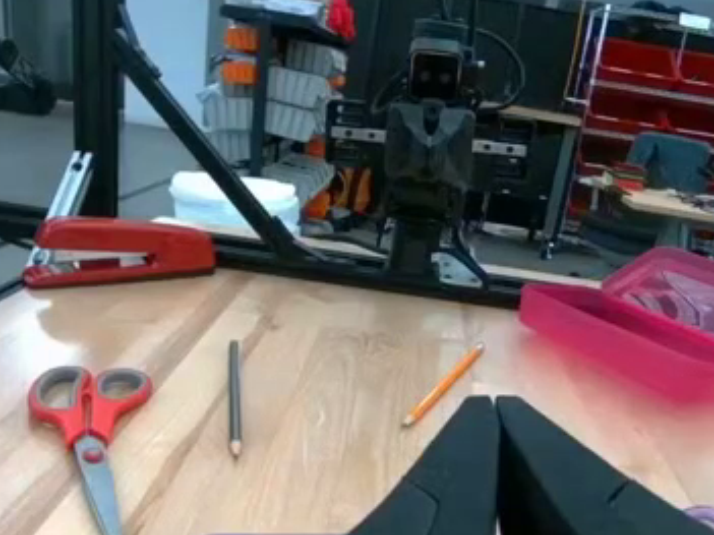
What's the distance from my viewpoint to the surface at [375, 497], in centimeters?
Around 38.4 centimeters.
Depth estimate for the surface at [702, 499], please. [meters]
0.413 meters.
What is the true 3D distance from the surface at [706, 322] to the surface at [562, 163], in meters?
~3.678 meters
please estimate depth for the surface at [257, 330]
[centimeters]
Around 60.7 centimeters.
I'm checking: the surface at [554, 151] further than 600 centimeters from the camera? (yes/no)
no
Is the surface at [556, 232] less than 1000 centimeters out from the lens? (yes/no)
yes
